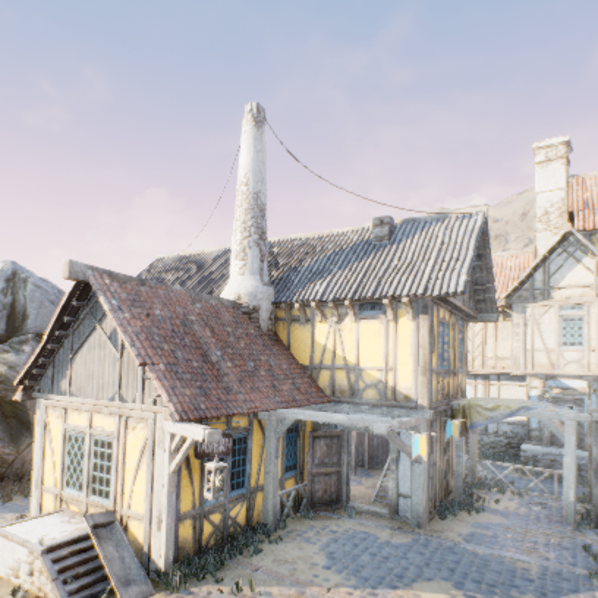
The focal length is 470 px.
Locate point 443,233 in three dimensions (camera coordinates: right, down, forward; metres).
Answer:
(4.16, -1.83, 14.82)

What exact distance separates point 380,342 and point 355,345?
2.34 feet

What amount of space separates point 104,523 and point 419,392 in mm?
8258

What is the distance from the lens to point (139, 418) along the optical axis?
846 cm

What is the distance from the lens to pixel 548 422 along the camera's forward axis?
13.7 metres

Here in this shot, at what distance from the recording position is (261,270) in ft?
47.4

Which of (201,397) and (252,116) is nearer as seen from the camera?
(201,397)

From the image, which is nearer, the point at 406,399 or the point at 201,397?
the point at 201,397

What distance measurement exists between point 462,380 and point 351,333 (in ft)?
17.8

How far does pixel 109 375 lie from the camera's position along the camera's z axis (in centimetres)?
904

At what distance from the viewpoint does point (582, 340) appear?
2039 centimetres

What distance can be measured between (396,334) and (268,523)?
593cm

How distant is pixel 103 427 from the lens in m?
8.90

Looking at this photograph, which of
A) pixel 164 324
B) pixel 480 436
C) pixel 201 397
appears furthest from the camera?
pixel 480 436

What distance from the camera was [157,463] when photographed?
812 centimetres

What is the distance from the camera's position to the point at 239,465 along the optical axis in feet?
33.1

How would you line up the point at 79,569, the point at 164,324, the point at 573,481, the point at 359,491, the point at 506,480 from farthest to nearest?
the point at 506,480, the point at 359,491, the point at 573,481, the point at 164,324, the point at 79,569

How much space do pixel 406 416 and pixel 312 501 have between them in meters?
3.78

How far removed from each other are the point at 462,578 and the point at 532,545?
3.11m

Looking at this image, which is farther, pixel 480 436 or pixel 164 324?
pixel 480 436

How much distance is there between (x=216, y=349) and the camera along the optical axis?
34.8 feet

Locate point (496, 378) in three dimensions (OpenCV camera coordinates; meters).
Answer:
(9.21, 3.94, 23.43)

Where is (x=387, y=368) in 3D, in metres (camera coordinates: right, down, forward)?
(2.33, 1.95, 12.99)
